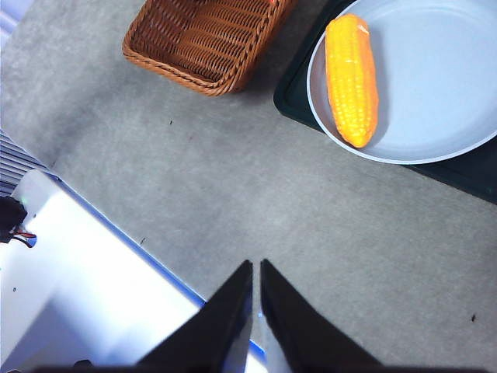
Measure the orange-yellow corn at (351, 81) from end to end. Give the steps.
True size ≈ 13.2 cm
Opposite edges: (344, 16), (358, 147)
Apparent size = sqrt((358 - 344)^2 + (147 - 16)^2) = 132 px
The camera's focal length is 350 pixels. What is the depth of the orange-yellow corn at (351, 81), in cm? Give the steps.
Distance from the camera = focal length * true size / apparent size = 350 * 13.2 / 132 = 35.0 cm
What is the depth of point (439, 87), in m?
0.333
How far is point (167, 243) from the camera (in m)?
0.407
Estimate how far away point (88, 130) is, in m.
0.518
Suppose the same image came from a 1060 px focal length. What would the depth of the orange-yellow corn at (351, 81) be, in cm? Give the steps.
Distance from the camera = focal length * true size / apparent size = 1060 * 13.2 / 132 = 106.0 cm
